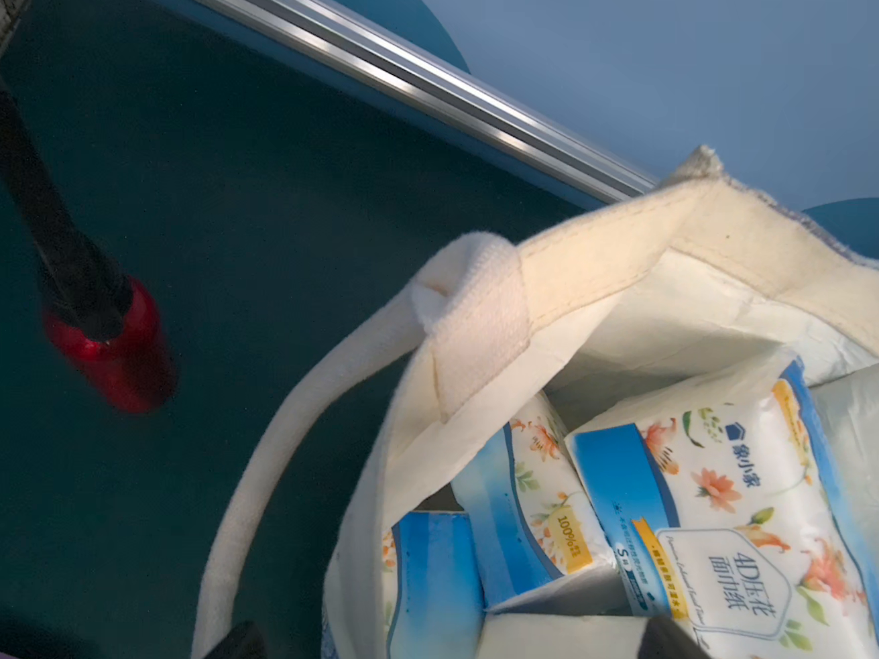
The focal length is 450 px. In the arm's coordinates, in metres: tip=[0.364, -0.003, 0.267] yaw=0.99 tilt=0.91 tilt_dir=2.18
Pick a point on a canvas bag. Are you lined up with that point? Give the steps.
Canvas bag: pixel (686, 277)
Spot straight below the gripper: (299, 569)
Offset right in the picture ≈ 0.089 m
Offset up in the picture ≈ 0.096 m
Picture right, in the arm's axes = (cos(yaw), sin(yaw)) = (cos(0.99), sin(0.99)) = (0.549, 0.836)
Picture up, in the arm's axes = (-sin(yaw), cos(yaw)) = (-0.836, 0.549)
Move = offset right · picture right + offset up · picture up = 0.089 · (0.549, 0.836) + 0.096 · (-0.836, 0.549) = (-0.031, 0.127) m
Target = tip + move = (0.364, -0.003) + (-0.031, 0.127) = (0.333, 0.124) m
Length of the move = √((-0.031)² + 0.127²) = 0.131 m
Lined up (within 0.02 m)? 0.131 ≥ 0.02, so no
